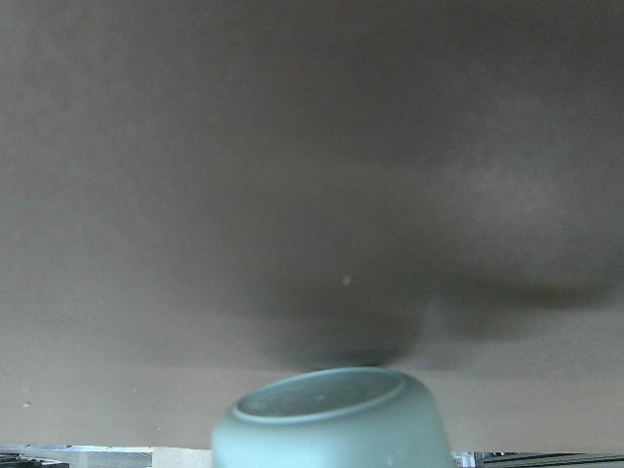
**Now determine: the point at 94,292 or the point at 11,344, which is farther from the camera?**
the point at 11,344

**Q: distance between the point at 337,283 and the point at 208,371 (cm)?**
8.1 cm

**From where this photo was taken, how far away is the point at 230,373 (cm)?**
14.6 cm

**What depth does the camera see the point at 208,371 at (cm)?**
14.3 cm

